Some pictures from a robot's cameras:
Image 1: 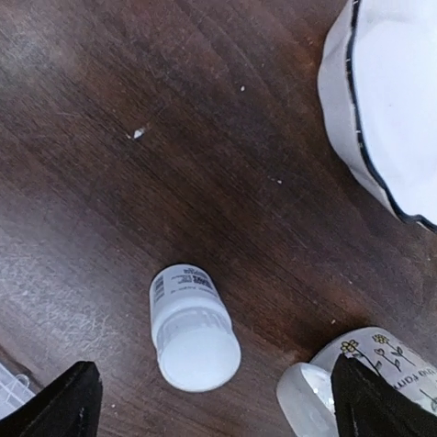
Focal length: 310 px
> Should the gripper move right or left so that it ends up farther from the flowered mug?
left
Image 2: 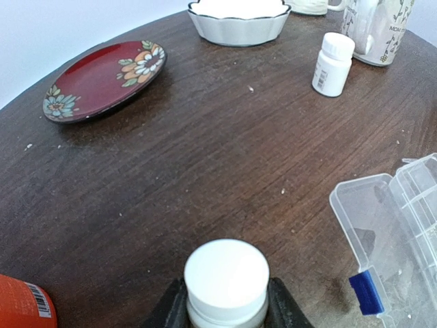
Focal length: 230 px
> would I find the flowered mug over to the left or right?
right
